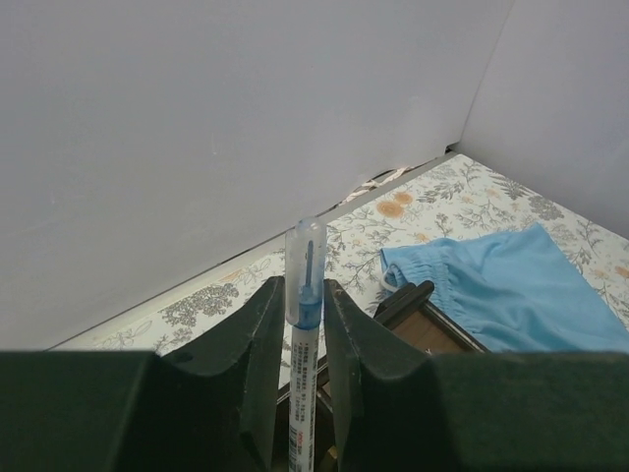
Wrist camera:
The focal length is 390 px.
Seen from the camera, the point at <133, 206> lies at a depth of 36.1 cm.
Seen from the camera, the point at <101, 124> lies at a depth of 30.2 cm.
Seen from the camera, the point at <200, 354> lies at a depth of 7.6 cm.
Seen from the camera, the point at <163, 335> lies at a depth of 37.7 cm.
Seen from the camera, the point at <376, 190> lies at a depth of 61.5 cm.
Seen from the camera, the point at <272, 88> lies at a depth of 39.9 cm.
